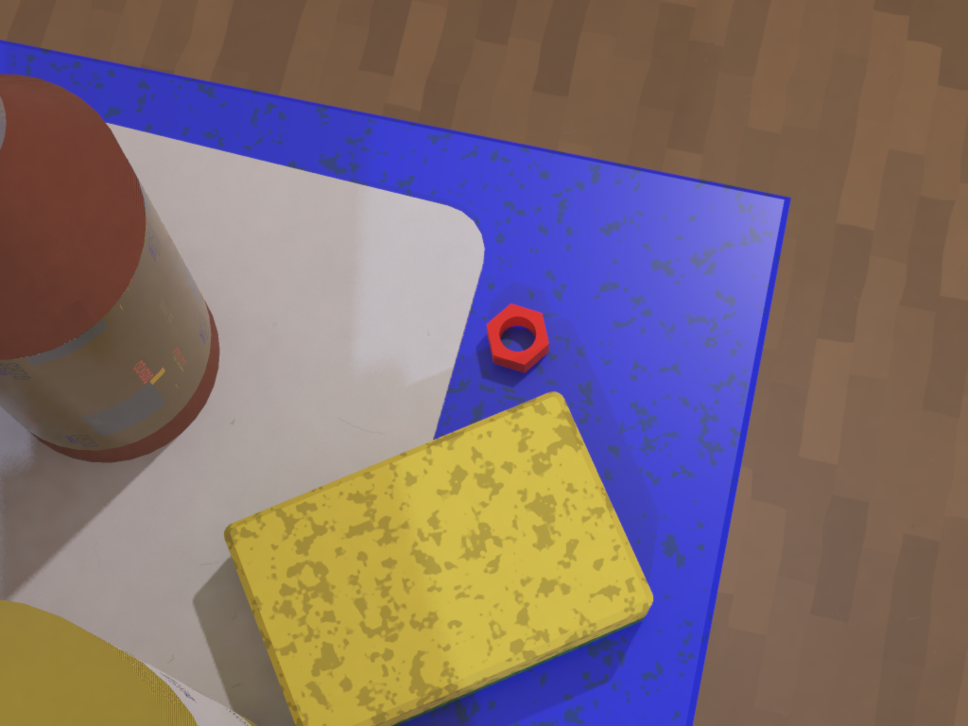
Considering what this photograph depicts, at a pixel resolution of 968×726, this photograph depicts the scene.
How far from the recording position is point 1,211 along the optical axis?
0.340 m

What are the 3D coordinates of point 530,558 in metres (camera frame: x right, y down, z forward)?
(0.012, 0.051, 0.436)

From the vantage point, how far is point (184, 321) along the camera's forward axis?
0.432 m

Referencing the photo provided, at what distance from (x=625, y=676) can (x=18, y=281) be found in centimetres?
19.8

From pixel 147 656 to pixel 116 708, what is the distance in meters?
0.202

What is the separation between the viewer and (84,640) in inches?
10.59

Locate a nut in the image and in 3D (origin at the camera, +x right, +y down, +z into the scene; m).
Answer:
[526, 320], at (0.012, -0.012, 0.478)

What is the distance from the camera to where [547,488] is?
1.448 feet

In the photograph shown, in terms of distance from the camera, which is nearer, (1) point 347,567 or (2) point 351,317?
(1) point 347,567

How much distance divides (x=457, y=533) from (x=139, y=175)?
150 mm

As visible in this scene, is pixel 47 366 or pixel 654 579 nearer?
pixel 47 366

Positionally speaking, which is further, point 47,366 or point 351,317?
point 351,317

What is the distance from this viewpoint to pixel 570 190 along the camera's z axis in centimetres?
49.6

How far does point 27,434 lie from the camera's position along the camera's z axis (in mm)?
475

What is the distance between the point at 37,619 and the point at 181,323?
0.168m

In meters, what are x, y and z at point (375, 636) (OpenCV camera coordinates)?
(-0.028, 0.070, 0.431)

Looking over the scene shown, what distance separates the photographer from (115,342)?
39.4 centimetres

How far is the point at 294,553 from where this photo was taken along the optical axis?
43.8 centimetres
